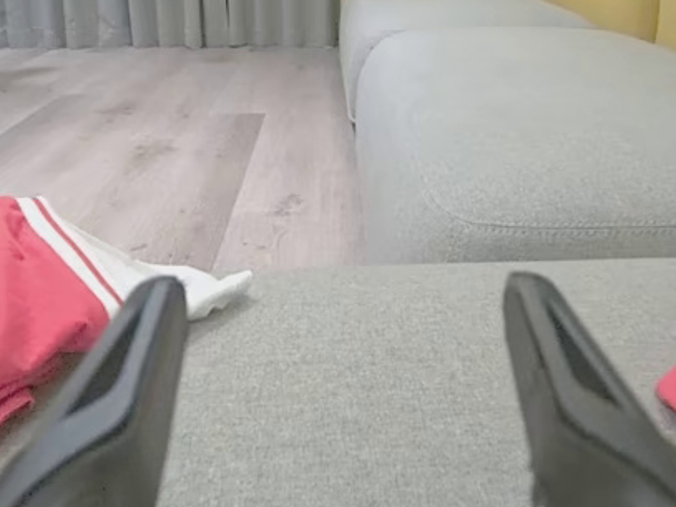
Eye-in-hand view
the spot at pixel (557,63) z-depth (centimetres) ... 114
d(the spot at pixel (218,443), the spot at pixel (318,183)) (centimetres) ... 153
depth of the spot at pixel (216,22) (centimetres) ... 368
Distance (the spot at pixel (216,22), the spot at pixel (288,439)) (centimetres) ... 359
